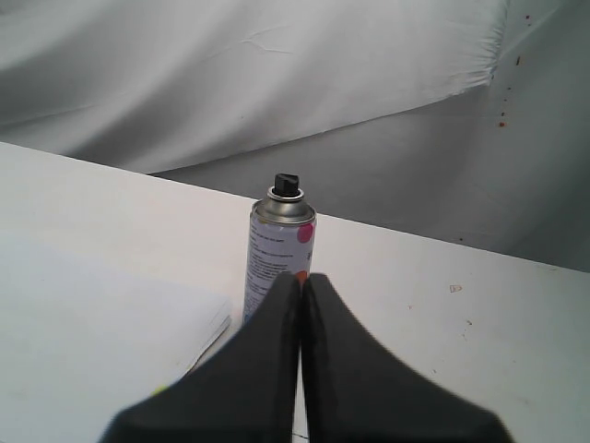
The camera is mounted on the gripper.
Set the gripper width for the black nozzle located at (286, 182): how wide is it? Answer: Roughly 0.022 m
